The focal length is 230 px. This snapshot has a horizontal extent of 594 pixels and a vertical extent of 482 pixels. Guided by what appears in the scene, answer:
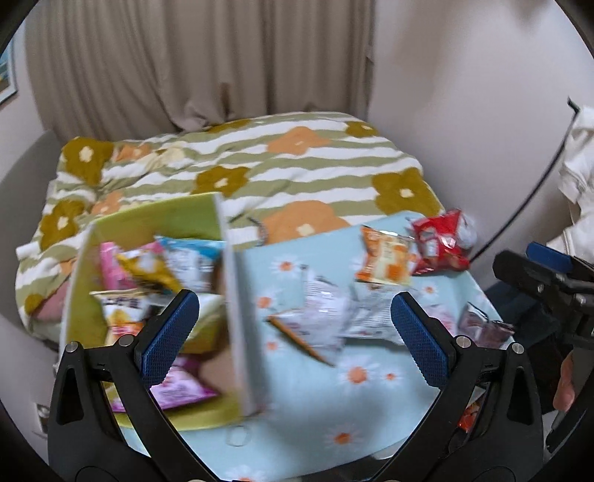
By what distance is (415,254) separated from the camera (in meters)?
0.39

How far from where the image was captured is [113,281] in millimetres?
257

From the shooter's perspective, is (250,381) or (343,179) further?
(343,179)

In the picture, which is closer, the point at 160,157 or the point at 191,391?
the point at 191,391

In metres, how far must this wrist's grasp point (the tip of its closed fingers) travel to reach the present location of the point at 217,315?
0.14

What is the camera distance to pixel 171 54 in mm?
765

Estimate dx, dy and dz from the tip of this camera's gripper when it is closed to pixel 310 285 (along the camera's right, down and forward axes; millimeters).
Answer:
(20, 40, 160)

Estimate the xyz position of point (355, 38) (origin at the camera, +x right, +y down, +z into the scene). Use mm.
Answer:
(359, -1149, 989)

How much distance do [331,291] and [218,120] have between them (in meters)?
1.22

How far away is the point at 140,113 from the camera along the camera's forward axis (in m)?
1.00

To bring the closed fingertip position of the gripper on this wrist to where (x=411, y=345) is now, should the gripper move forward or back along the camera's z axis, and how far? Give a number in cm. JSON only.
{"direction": "back", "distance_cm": 5.4}

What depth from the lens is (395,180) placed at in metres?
0.81

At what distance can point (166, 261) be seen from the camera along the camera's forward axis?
0.28m

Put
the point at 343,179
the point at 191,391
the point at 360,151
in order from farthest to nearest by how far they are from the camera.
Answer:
the point at 360,151 → the point at 343,179 → the point at 191,391

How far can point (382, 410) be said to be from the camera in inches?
8.69

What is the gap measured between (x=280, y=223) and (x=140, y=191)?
62.7 centimetres

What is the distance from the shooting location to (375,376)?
25.7 cm

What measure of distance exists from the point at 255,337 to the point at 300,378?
0.289 feet

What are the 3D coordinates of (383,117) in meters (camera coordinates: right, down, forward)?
(0.537, -0.677, 1.211)

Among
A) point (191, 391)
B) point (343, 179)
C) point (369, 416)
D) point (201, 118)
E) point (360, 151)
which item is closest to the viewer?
point (191, 391)

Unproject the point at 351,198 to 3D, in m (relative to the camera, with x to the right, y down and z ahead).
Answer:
(0.189, -0.100, 0.756)

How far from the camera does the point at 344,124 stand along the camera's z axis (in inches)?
43.46

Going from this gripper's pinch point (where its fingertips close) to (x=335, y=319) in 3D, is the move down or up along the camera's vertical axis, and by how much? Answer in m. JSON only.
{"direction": "down", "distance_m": 0.077}

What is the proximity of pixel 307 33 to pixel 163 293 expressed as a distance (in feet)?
4.48

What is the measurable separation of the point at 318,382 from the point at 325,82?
1.46m

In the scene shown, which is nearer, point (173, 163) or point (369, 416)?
point (369, 416)

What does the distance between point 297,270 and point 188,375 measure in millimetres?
235
